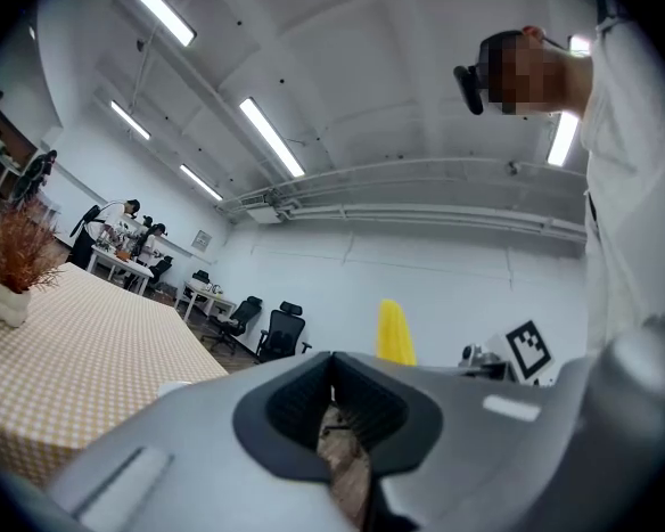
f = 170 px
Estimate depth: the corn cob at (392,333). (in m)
0.180

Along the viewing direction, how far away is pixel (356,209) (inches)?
95.4

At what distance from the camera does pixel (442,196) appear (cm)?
260.6

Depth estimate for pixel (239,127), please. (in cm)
221.5

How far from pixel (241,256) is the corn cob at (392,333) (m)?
4.529

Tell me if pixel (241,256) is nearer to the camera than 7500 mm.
yes

